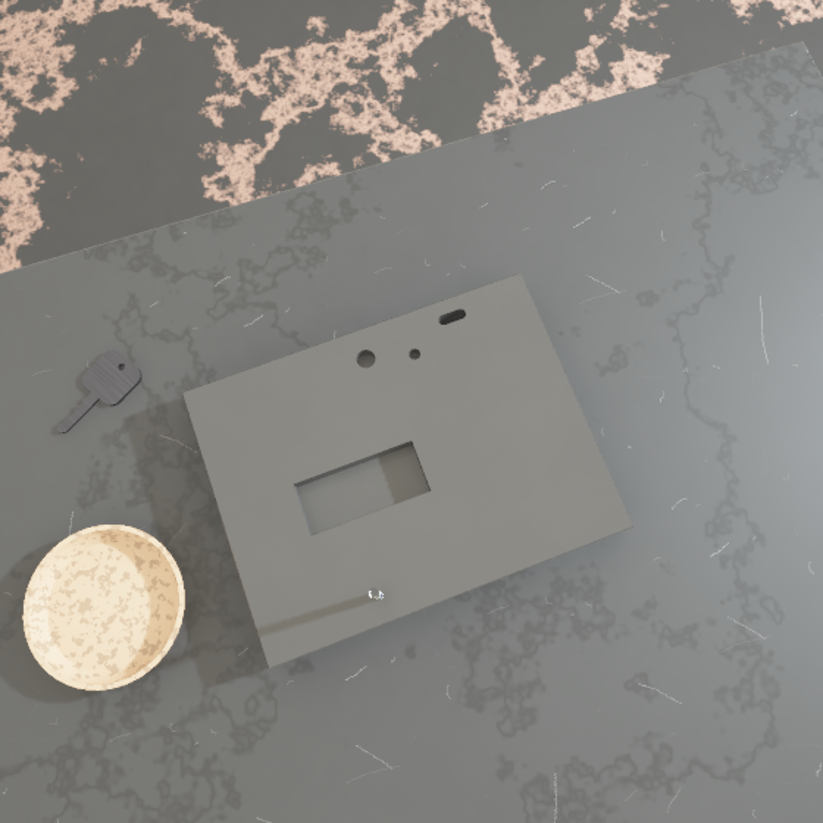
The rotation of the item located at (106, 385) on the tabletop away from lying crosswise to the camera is 50°.
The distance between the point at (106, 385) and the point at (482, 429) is 21.3 centimetres.
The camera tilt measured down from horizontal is 76°.
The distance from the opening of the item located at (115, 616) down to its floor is 1.0 centimetres.
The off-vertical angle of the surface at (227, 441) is 90°.
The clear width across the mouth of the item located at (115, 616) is 7.7 centimetres.
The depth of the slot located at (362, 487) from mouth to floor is 1.2 centimetres.
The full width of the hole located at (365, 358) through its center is 1.0 centimetres.
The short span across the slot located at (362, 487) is 2.9 centimetres.
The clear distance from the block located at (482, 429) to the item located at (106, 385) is 3.3 centimetres.
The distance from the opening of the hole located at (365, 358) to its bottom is 0.8 centimetres.
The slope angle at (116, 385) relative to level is 0°.
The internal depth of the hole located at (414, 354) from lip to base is 0.7 centimetres.
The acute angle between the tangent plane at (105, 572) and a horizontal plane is 0°.
